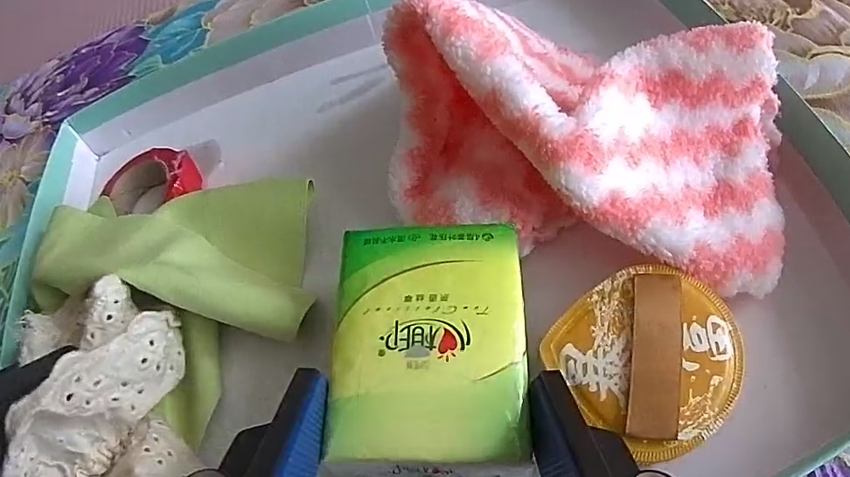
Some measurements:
Horizontal move in the image needed to bring the pink-and-white fluffy towel at (x=588, y=149) to the green tissue pack: left.
Camera depth of the round gold pouch relative to the red tape roll: closer.
Compared with the red tape roll, the pink-and-white fluffy towel at (x=588, y=149) sits to the right in the photo.
If the round gold pouch were picked up and set down at the red tape roll, it would have traveled across the image to the left.
With the red tape roll as reference, camera depth of the green tissue pack: closer.
Looking at the image, the pink-and-white fluffy towel at (x=588, y=149) is positioned relative to the round gold pouch in this vertical direction: up.
